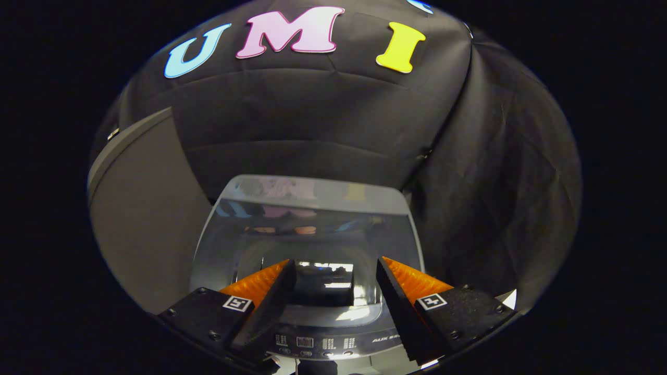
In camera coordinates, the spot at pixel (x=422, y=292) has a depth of 3.0 inches.
